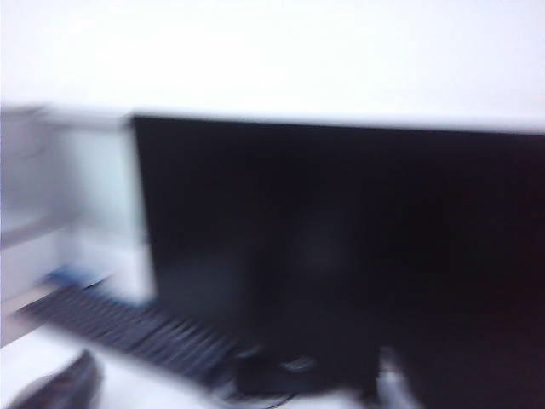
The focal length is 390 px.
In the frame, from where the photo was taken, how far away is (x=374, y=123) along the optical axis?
14.37 inches

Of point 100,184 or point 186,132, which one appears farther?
point 100,184

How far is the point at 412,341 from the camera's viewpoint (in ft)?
1.320

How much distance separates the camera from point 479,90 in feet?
1.681

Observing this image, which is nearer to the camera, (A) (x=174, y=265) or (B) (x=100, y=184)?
(A) (x=174, y=265)

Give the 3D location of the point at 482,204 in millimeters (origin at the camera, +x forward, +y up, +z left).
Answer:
(332, -1, -175)

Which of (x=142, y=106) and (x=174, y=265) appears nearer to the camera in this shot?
(x=174, y=265)

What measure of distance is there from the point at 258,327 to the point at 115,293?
0.385 m

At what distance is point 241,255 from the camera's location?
499 mm

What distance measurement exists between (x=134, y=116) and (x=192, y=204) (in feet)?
0.479

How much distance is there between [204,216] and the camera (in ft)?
1.686

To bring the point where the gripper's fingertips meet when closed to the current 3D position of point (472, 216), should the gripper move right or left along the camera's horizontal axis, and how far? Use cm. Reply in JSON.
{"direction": "right", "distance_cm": 17.8}

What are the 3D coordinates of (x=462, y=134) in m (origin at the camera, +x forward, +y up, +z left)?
(0.328, 0.058, -0.156)

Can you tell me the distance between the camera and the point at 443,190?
346 millimetres

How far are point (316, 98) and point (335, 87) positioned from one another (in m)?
0.035

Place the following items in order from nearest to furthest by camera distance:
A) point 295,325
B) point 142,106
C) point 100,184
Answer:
point 295,325, point 142,106, point 100,184

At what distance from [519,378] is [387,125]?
0.857 ft

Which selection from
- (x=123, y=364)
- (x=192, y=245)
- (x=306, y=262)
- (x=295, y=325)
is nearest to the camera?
(x=306, y=262)

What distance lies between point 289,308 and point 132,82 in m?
0.596

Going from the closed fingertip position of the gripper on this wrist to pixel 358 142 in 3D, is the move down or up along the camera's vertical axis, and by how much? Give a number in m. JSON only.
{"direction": "up", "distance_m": 0.096}

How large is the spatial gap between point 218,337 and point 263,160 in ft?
1.123

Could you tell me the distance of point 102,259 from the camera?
100.6 cm

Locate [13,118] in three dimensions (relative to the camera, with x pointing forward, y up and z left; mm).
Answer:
(853, 187, 580)

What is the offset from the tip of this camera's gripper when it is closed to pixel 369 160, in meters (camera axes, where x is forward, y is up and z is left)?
(0.278, 0.078, -0.097)

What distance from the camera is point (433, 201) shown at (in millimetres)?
352

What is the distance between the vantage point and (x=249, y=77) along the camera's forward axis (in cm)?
67.6

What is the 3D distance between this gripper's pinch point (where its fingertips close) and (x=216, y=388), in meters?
0.517
